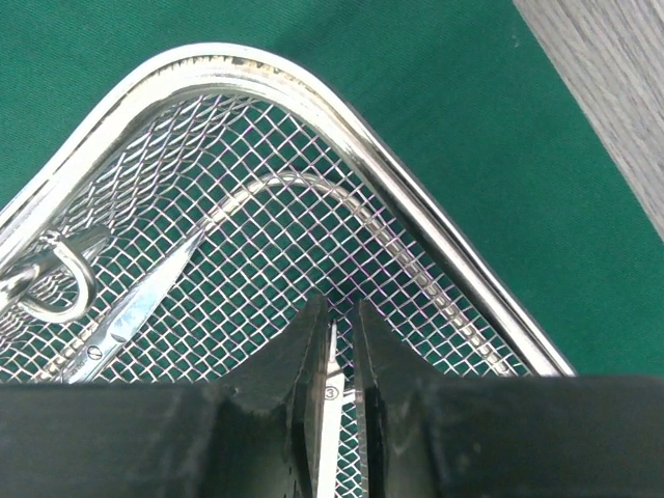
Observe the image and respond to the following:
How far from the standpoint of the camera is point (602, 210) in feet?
0.469

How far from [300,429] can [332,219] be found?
0.079 meters

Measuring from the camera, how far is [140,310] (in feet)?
0.493

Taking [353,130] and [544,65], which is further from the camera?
[544,65]

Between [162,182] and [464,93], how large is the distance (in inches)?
3.70

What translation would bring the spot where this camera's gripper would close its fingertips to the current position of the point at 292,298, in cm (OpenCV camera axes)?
(-1.6, -0.3, 0.4)

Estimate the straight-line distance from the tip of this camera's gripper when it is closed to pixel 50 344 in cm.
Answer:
10.5

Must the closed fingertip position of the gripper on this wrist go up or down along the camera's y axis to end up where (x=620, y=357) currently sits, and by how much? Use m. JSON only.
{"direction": "down", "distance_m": 0.020}

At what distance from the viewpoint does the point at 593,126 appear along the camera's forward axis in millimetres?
136

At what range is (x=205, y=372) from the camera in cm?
16.3

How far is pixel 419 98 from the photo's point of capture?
0.443 ft

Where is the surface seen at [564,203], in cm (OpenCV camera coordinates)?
(7.6, -1.5, 14.3)

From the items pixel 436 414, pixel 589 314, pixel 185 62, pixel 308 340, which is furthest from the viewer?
pixel 589 314

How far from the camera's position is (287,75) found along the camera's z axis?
0.070 metres

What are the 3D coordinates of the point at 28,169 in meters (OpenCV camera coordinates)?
(-0.097, -0.026, 0.147)

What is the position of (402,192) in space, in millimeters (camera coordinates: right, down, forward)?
(12, -9, 74)

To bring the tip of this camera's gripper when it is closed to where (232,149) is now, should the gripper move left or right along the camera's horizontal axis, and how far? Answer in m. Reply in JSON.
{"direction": "left", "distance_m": 0.032}

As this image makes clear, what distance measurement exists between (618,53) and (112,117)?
0.449 ft

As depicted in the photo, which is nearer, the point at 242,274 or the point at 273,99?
the point at 273,99

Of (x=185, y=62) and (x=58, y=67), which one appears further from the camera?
(x=58, y=67)

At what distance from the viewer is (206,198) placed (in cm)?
14.5

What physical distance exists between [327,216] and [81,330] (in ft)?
0.319

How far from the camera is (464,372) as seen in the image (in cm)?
15.9

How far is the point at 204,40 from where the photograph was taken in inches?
5.21

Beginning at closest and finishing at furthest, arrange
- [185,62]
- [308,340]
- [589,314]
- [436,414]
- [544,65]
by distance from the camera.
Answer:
[436,414] < [185,62] < [308,340] < [544,65] < [589,314]

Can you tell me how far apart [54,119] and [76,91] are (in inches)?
0.46
